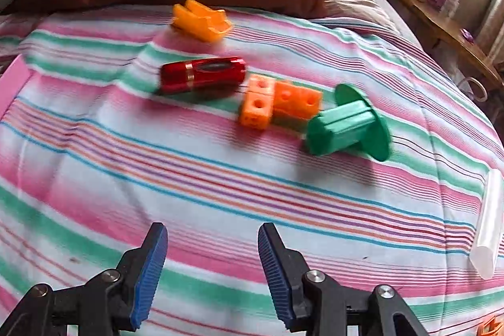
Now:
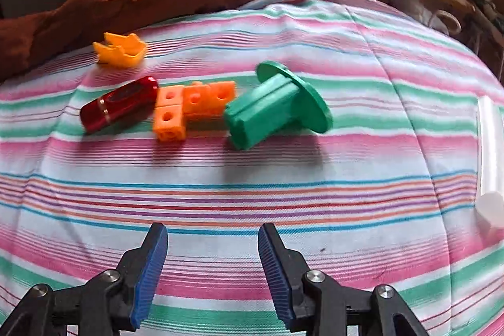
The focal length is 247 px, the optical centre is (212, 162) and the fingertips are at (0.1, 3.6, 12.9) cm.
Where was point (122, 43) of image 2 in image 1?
[209, 16]
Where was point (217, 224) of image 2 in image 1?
[285, 216]
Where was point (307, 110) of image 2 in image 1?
[375, 138]
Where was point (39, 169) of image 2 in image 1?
[94, 115]
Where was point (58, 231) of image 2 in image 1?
[111, 188]
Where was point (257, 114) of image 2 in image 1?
[344, 129]
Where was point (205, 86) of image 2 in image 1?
[296, 87]
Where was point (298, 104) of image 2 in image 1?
[371, 131]
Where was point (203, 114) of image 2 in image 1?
[289, 113]
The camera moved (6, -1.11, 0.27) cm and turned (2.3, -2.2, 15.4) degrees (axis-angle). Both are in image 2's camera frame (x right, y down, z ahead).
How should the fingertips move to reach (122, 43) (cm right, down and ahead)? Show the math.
Match in image 1: (209, 16)
Lens distortion: too large to triangulate
Depth by eye ≈ 23.2 cm
Right of the camera ≈ -9.6 cm
Down from the camera ≈ -12.8 cm
Offset = (right, down, depth) − fingertips = (-9.6, -12.8, 23.2) − (0.1, 3.6, 12.9) = (-9.7, -16.4, 10.3) cm
Would closing now pinch that exact spot? no
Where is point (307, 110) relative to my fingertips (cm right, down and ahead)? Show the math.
Match in image 1: (375, 138)
Lens distortion: too large to triangulate
Depth by eye ≈ 15.8 cm
Right of the camera ≈ 6.6 cm
Down from the camera ≈ -3.6 cm
Offset = (right, down, depth) − fingertips = (6.6, -3.6, 15.8) − (0.1, 3.6, 12.9) = (6.5, -7.2, 2.9) cm
Would closing now pinch that exact spot? no
